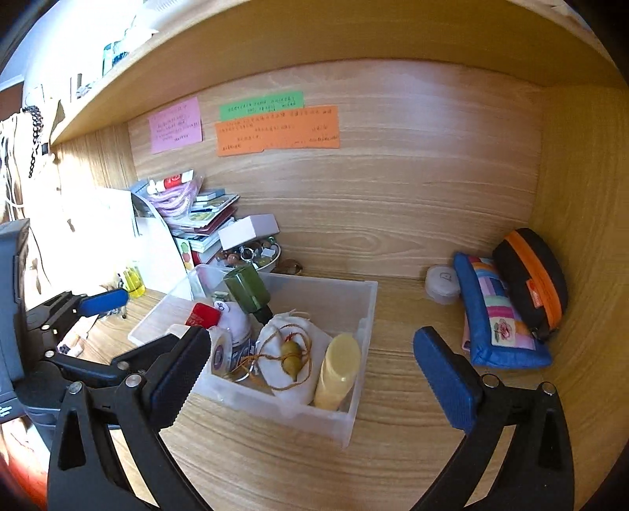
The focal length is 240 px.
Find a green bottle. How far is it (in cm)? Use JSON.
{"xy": [245, 289], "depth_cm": 27.5}
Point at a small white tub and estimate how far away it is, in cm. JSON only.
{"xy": [442, 285], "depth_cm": 32.3}
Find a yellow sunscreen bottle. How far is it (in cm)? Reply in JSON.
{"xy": [340, 369], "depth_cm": 15.8}
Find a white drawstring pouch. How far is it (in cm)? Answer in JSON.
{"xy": [283, 330], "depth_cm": 24.2}
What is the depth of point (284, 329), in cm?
24.2
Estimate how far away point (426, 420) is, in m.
0.184
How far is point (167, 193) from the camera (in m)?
0.342
